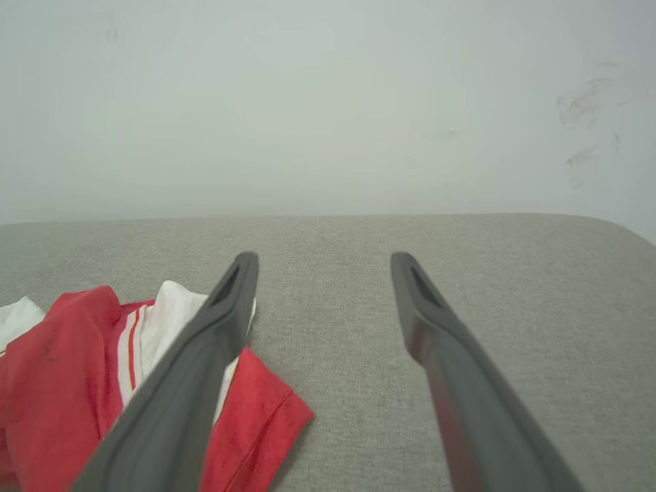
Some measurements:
The surface at (186, 29) from the surface at (2, 78), distance?
[A] 17.6 centimeters
[B] 37.6 centimeters
[C] 8.3 centimeters
B
From the camera, how far is the surface at (563, 235)?
[A] 39.4 centimeters
[B] 4.3 centimeters
[C] 9.0 centimeters
[D] 18.8 centimeters
A
Which would the camera see as farther away: the surface at (2, 78) or the surface at (568, 229)?
[A] the surface at (2, 78)
[B] the surface at (568, 229)
A
Roughly how far is the surface at (123, 186) from the surface at (563, 235) in the actual scene?
[A] 110.7 centimeters
[B] 73.7 centimeters
[C] 49.1 centimeters
[D] 166.3 centimeters
B
How far is the surface at (483, 393) from the surface at (568, 229)?
[A] 90.0 centimeters
[B] 20.9 centimeters
[C] 43.4 centimeters
C
